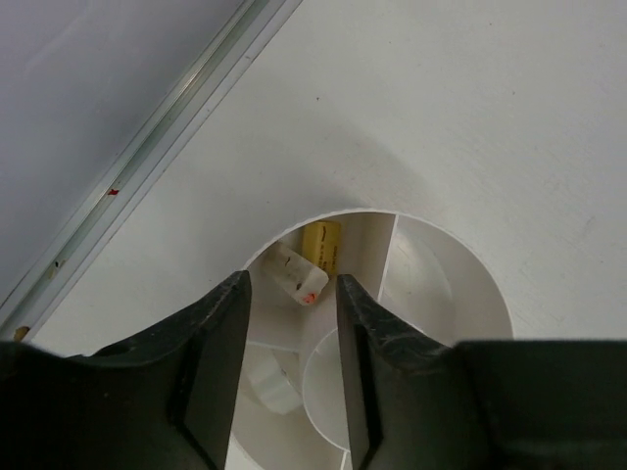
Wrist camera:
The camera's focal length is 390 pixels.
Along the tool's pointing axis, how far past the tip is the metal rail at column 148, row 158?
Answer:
I'd say 14.2 centimeters.
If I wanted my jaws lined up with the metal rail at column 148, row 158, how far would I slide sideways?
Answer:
Roughly 11.2 centimeters to the left.
